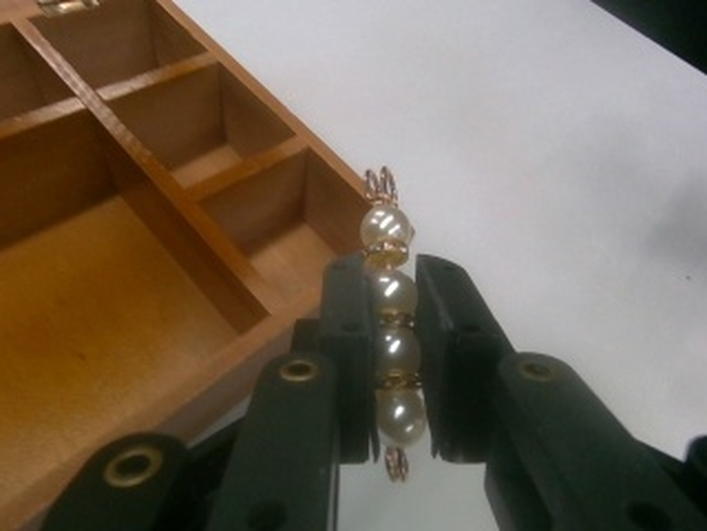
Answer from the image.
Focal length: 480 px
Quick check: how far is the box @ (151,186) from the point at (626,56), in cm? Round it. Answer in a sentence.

The box @ (151,186) and the point at (626,56) are 41cm apart.

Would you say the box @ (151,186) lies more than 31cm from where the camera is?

no

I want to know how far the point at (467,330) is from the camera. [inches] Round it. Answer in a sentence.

The point at (467,330) appears at a camera distance of 3in.

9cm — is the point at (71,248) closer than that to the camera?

no

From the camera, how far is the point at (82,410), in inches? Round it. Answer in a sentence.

The point at (82,410) sits 7in from the camera.

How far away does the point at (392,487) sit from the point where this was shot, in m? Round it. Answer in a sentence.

Measured from the camera, the point at (392,487) is 0.19m away.

